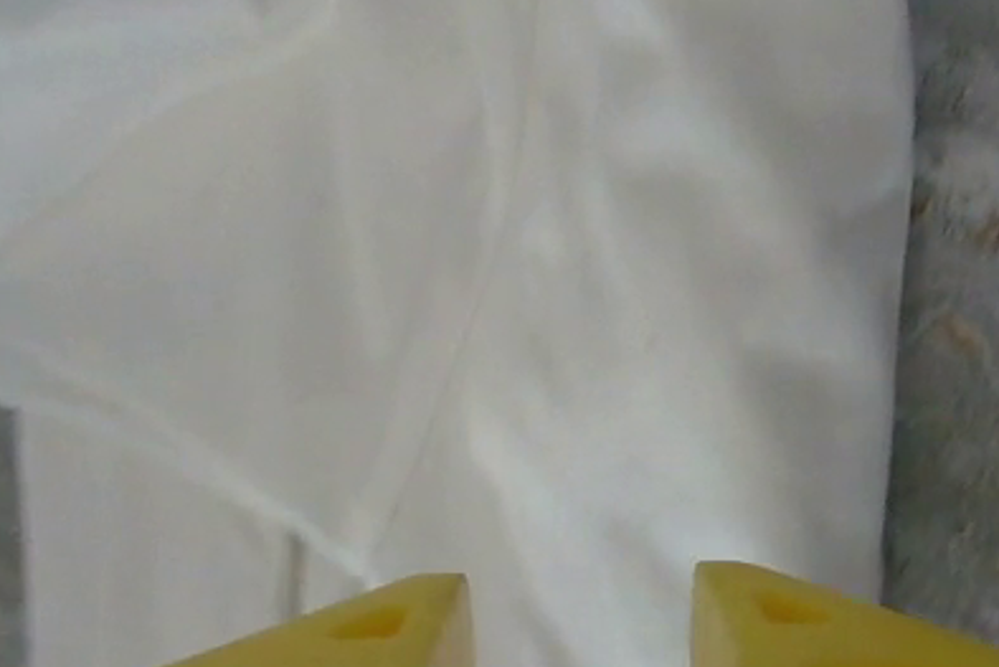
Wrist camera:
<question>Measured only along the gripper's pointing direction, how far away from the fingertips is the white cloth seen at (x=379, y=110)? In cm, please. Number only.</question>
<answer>12.4</answer>
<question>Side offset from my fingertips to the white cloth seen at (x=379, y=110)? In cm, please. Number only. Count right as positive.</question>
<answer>-4.0</answer>
